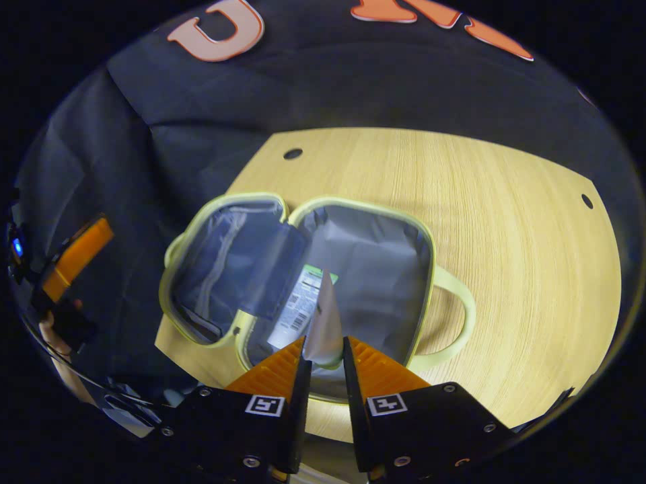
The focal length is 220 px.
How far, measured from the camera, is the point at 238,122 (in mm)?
581

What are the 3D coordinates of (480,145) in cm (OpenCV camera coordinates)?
(41.8, -29.7, 40.8)

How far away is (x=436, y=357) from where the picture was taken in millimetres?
185

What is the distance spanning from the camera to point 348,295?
0.307 metres

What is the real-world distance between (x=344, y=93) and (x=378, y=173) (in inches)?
10.13

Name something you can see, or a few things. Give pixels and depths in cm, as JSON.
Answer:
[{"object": "soft tube", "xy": [320, 316], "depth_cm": 12.2}, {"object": "case", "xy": [361, 268], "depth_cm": 32.4}]

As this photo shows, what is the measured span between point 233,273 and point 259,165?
1.270 ft

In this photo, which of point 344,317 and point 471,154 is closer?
point 344,317

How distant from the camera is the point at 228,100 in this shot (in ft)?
1.540

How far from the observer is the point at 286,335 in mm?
258

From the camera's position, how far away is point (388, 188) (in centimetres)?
40.7

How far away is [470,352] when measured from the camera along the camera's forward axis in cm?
21.3

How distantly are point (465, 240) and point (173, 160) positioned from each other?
957 mm

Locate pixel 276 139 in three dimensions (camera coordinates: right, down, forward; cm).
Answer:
(-15.4, -38.9, 63.5)

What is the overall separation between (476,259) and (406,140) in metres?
0.378

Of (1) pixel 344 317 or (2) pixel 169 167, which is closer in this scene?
(1) pixel 344 317

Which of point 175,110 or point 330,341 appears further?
point 175,110

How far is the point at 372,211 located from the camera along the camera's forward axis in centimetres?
31.0
